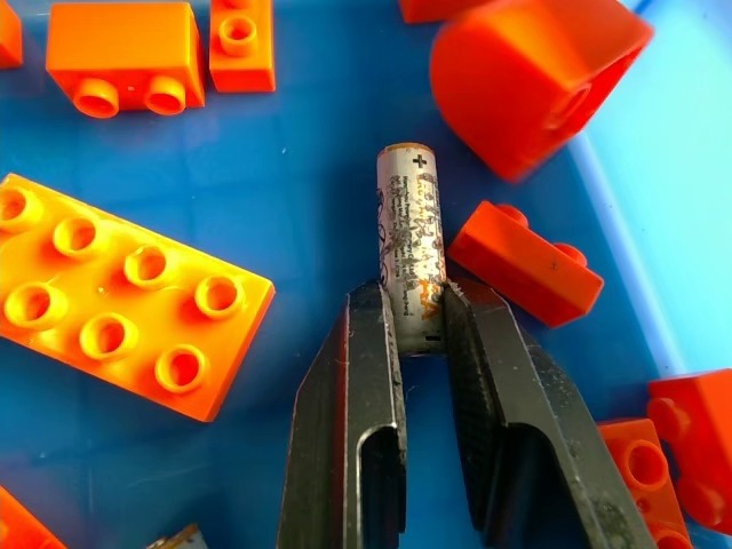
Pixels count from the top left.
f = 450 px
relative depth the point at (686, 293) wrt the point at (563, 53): 1.0 inches
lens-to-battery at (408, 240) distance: 3.6 inches
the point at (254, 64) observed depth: 4.2 inches
